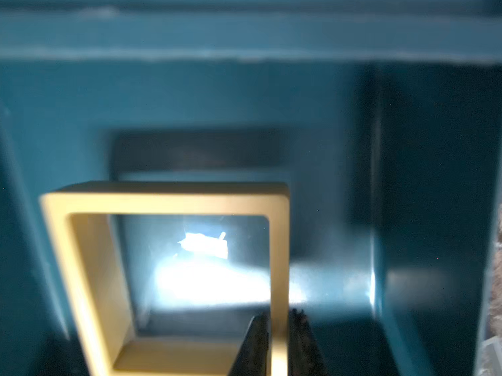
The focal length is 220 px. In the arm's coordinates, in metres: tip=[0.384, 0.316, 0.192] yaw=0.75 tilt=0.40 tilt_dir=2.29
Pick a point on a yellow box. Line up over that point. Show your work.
Yellow box: at (129, 360)
Going straight down, the gripper lands at: (277, 323)
Error right in the picture ≈ -0.070 m
Error up in the picture ≈ -0.024 m
Picture right, in the arm's axes = (cos(yaw), sin(yaw)) = (cos(0.75), sin(0.75)) = (0.732, 0.682)
Picture up, in the arm's axes = (-sin(yaw), cos(yaw)) = (-0.682, 0.732)
Move = error right × picture right + error up × picture up = -0.070 × (0.732, 0.682) + (-0.024) × (-0.682, 0.732) = (-0.035, -0.065) m
New position = tip + move = (0.384, 0.316) + (-0.035, -0.065) = (0.349, 0.251) m
Length of the move = √((-0.035)² + (-0.065)²) = 0.074 m
Lined up to begin with (within 0.02 m)? 0.074 ≥ 0.02, so no
